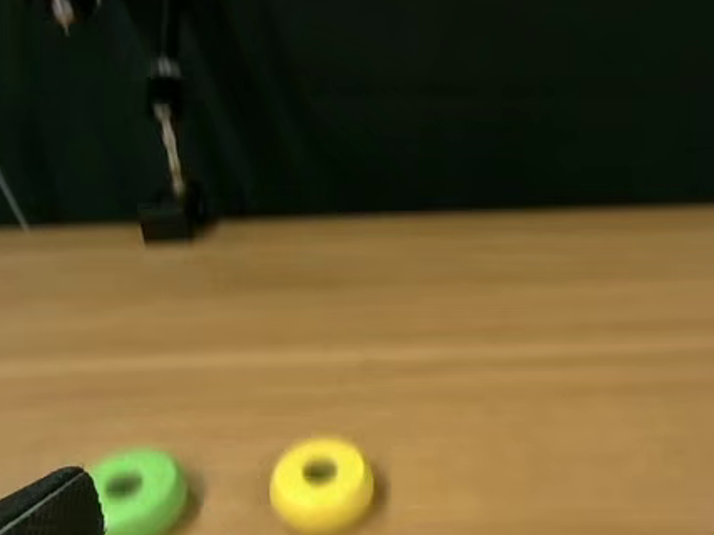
Compute the depth of the spot at pixel (x=34, y=273) in camera coordinates. In inches, please.

The spot at pixel (x=34, y=273) sits about 22.8 inches away.

How far from the camera would you say the spot at pixel (x=348, y=504) is? In inches, please.

It's roughly 11.8 inches from the lens.

how far apart the spot at pixel (x=261, y=462) and the spot at pixel (x=34, y=273)
In inches, please.

13.3 inches or so.

What's the distance to the spot at pixel (x=423, y=341) from the camera position? In inches, please.

It's roughly 17.3 inches from the lens.

With the spot at pixel (x=102, y=530) as zero, what's the depth of the spot at pixel (x=261, y=509)? In inches, please.

It's 8.6 inches deeper.

in the picture how much farther away the spot at pixel (x=229, y=393) is than the spot at pixel (x=261, y=462)
In inches, please.

About 2.2 inches.

